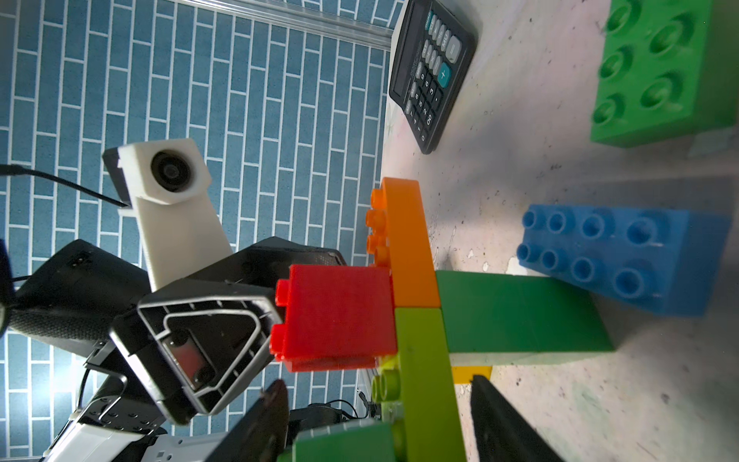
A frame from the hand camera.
Q: To line up with the blue brick located at [624, 259], should the gripper sidestep left or right?
A: right
Q: in the frame, does the blue brick located at [624, 259] sit left or right of the lime brick located at [420, 360]?
A: right
Q: If the red brick located at [336, 316] were picked up and set down at the green brick located at [520, 316], which way would it have moved across the image: left or right?
A: right
Q: To move away from the red brick located at [336, 316], should the gripper go up or down in the image?
A: down
Q: To bring the lime brick located at [420, 360] over to the blue brick located at [624, 259], does the robot need to move it down or up in the image?
A: up
